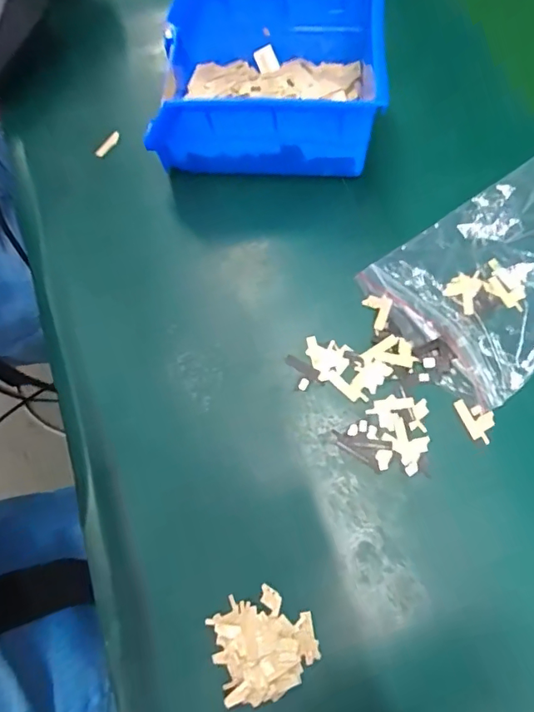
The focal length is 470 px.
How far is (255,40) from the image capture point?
316mm

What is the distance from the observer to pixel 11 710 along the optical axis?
241mm

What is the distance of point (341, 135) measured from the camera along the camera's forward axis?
26.6 centimetres

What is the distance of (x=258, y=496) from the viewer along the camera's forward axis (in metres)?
0.26

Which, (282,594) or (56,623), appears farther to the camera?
(56,623)

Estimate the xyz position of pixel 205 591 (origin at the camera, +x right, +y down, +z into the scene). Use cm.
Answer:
(-2.8, 11.6, 24.4)

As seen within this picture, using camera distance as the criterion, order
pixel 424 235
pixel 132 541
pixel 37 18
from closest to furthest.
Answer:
pixel 132 541
pixel 424 235
pixel 37 18

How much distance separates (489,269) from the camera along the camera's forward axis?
0.28 meters

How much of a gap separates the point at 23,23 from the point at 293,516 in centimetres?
36.4

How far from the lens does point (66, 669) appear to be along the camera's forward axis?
0.29m

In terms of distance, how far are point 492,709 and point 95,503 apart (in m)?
0.23

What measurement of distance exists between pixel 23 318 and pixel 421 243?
0.40 meters

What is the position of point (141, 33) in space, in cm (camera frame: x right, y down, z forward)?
(-9.5, -25.2, 37.1)

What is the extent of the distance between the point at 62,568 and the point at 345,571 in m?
0.18

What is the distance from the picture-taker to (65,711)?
27.5 centimetres

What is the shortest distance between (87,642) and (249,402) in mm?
174

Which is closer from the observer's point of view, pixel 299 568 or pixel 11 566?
pixel 299 568

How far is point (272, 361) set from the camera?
27.7 centimetres

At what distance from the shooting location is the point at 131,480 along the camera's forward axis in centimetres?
26.4

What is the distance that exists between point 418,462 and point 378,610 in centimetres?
7.5

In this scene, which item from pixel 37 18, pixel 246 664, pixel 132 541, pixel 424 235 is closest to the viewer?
pixel 246 664

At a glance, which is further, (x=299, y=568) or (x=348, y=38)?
(x=348, y=38)

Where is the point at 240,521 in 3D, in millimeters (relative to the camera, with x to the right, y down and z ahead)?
(-11, 85, 253)
